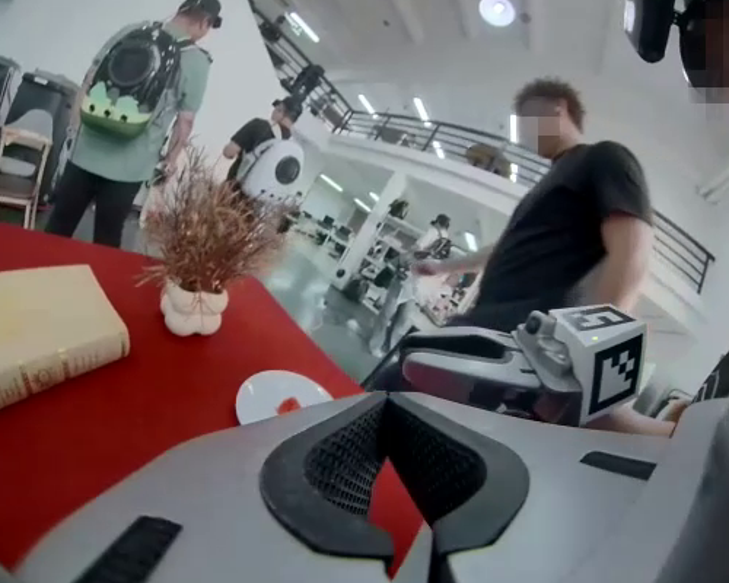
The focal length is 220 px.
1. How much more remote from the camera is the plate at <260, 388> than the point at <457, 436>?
about 0.233 metres
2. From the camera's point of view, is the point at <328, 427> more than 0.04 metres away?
yep
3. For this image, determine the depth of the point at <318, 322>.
about 2.363 metres
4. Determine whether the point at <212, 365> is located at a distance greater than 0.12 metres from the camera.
yep
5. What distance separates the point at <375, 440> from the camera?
about 0.093 metres
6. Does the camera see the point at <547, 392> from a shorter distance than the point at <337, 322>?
yep
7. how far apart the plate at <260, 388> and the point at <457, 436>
about 0.310 metres
